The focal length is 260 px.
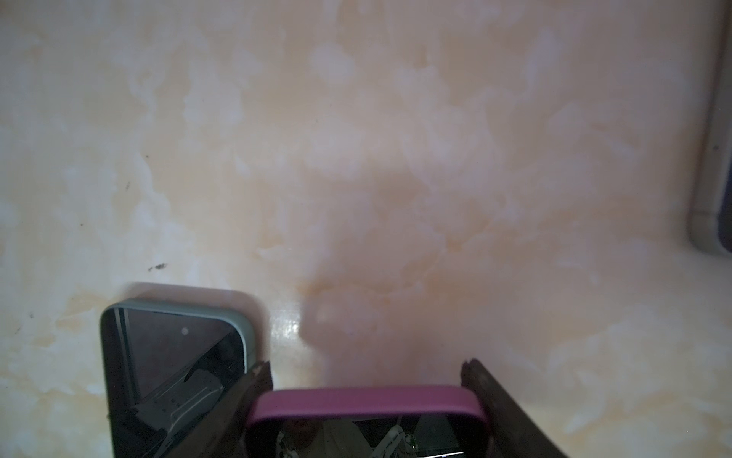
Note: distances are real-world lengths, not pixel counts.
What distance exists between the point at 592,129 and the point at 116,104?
194 millimetres

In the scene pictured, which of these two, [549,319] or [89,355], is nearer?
[549,319]

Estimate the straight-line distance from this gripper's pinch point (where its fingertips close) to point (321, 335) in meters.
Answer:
0.027

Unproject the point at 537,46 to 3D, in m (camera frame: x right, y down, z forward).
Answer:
(0.063, -0.062, 0.092)

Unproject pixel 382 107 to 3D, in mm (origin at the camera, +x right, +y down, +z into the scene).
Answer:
(7, -45, 100)

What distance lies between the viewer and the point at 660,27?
0.087m

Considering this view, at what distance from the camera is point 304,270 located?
0.365ft

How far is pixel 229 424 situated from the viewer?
6.9 cm

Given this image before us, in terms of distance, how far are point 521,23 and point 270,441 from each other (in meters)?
0.155

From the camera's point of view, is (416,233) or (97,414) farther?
(97,414)

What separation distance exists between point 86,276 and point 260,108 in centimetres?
11.6

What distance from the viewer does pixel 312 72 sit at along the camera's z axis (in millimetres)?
102

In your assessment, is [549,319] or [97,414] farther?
[97,414]

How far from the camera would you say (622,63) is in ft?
0.294

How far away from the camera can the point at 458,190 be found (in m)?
0.101

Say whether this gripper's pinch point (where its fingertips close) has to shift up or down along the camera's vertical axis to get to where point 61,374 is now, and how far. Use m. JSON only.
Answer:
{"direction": "down", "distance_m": 0.020}

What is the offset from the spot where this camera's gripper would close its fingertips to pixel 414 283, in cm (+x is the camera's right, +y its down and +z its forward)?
(2.2, -2.9, 1.2)

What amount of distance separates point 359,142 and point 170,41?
0.089 metres

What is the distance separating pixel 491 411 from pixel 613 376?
6.9 centimetres

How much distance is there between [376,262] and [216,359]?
0.079 metres

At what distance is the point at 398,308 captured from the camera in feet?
0.355

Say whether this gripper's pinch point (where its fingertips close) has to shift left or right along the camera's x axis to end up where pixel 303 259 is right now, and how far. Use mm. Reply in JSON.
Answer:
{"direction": "left", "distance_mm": 25}

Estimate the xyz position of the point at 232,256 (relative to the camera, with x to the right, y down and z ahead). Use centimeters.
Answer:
(-5.9, 1.1, 11.4)

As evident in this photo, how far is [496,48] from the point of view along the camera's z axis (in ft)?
0.307

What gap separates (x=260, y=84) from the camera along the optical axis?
4.11 inches
